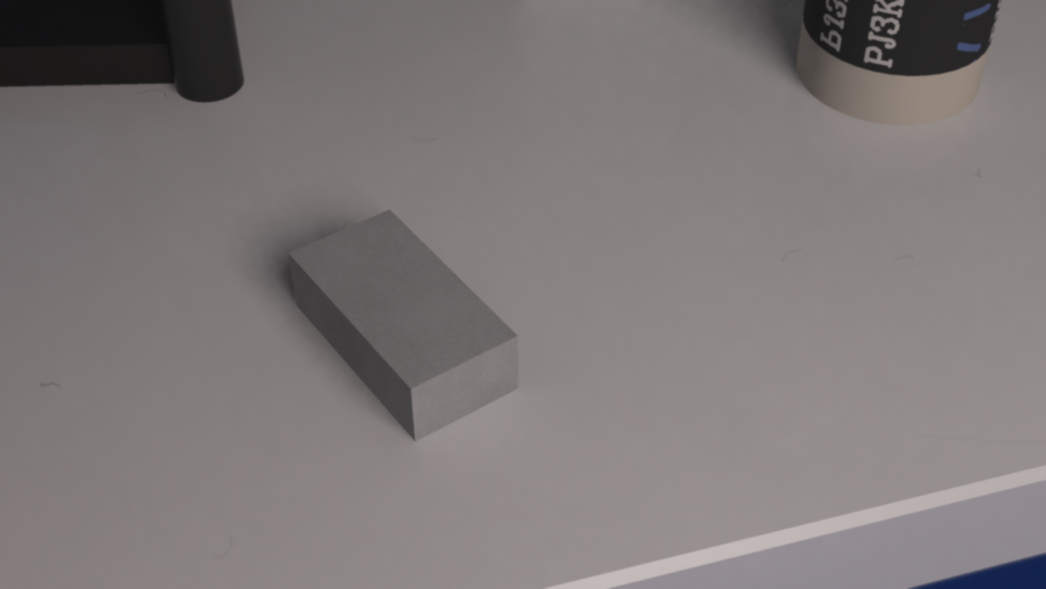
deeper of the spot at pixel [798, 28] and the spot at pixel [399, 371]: the spot at pixel [798, 28]
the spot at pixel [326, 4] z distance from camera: 41.8 cm
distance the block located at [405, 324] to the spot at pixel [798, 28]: 16.8 cm
